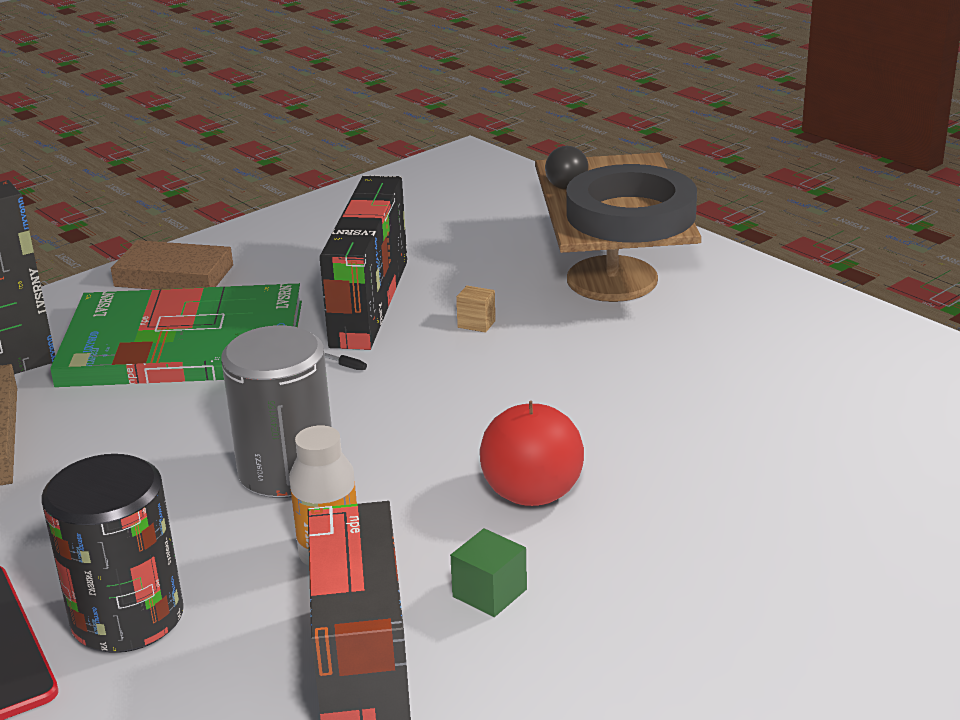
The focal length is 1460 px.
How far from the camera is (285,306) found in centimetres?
130.1

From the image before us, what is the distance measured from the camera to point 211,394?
1.21 m

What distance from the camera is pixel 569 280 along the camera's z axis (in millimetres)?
1352

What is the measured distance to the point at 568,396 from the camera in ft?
3.90

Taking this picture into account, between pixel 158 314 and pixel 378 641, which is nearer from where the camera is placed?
pixel 378 641

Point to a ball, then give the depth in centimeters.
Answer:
(565, 165), 130.7 centimeters

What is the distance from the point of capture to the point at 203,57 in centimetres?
489.1

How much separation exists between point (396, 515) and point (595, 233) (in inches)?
12.96

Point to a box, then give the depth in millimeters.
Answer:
(364, 262), 1225 millimeters

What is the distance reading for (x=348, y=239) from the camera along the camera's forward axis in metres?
1.25

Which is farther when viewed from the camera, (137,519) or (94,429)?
(94,429)

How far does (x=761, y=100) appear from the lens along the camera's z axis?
4.37 meters

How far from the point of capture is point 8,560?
1.03 meters

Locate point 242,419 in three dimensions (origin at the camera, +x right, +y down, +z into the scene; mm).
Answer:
(-171, 43, 1049)

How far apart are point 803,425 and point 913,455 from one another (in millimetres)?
87

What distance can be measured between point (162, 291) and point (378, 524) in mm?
510

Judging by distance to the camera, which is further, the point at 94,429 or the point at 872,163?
the point at 872,163

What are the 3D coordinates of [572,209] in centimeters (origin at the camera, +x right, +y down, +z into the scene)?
(8.0, -13.0, 125.7)

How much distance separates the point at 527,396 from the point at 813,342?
0.26 metres
